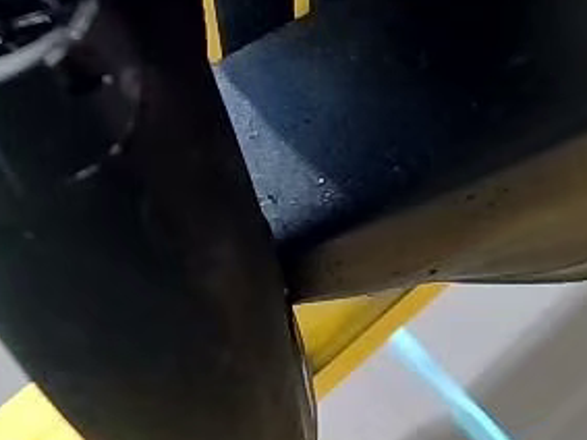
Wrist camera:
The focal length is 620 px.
Input: How far away does point (156,326) sit from the point where this was shot? Use a full sentence.
Output: The camera's distance to point (156,326) comes out to 69 millimetres.
Input: How far away from the viewer does point (98,314) sit? Use a full sentence.
Output: Point (98,314) is at a depth of 67 millimetres.
Input: Estimate how far from the lens point (444,162) is. Use a full sentence.
Output: Point (444,162) appears at a camera distance of 73 millimetres.
Input: Work out how far point (571,208) is from the camera's viewpoint. Use a full sentence.
Output: Relative to the camera, point (571,208) sits at a depth of 78 millimetres.
Input: Can you tell how far point (231,218) is from the camera? Use a full sentence.
Output: Relative to the camera, point (231,218) sits at a depth of 66 millimetres.
